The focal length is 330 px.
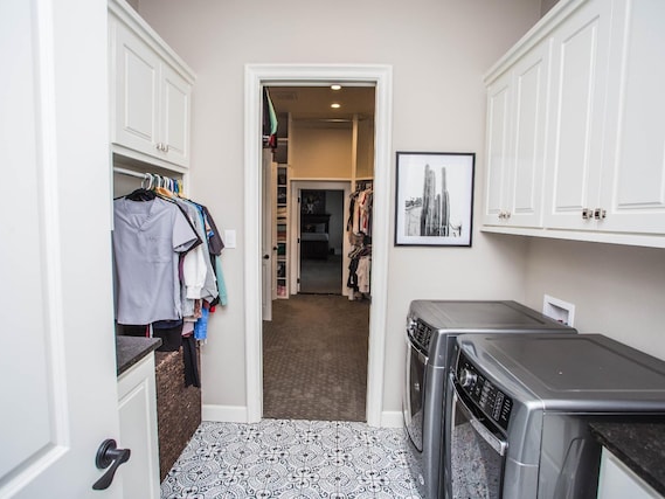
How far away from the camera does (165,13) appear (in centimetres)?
217

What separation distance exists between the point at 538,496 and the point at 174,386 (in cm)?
174

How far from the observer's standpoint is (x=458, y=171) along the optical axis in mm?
2193

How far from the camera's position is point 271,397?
263 cm

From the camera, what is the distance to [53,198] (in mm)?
586

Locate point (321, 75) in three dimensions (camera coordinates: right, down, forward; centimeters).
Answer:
(-7, -113, 214)

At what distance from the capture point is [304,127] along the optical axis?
592 cm

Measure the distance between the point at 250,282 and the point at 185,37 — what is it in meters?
1.68

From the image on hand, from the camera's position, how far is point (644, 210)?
1.02m

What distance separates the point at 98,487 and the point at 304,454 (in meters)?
1.58

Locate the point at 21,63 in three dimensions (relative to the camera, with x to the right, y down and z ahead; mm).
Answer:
(-509, -304, 532)

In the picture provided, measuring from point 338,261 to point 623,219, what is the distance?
966 cm

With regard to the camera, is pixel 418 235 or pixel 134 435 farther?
pixel 418 235

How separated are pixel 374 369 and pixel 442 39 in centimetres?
223

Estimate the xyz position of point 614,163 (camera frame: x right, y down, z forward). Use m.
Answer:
(0.96, -0.29, 1.13)

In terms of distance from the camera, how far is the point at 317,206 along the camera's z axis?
10354mm

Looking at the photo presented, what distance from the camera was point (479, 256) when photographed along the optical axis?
7.37 feet

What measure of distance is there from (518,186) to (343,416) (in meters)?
1.92

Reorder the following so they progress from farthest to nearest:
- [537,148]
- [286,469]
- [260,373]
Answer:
[260,373], [286,469], [537,148]

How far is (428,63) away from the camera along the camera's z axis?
215 centimetres

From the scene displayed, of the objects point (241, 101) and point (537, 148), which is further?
point (241, 101)

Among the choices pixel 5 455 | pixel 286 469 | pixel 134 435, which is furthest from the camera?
pixel 286 469

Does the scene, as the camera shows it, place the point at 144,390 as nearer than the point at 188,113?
Yes
